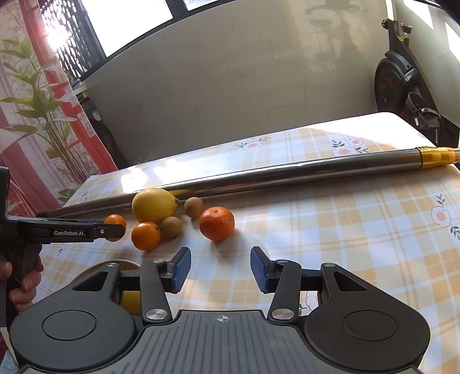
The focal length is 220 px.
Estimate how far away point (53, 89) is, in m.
0.698
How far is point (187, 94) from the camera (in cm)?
131.2
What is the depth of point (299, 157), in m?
0.313
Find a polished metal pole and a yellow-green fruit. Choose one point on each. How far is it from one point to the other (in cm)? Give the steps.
Polished metal pole: pixel (371, 167), depth ≈ 21.6 cm
Yellow-green fruit: pixel (152, 204), depth ≈ 27.1 cm
Gap across the image ≈ 27.8 cm
Depth gap = 27.1 − 21.6 = 5.5 cm
Distance = √(gap across the image² + depth gap²) = √(27.8² + 5.5²) = 28.3 cm
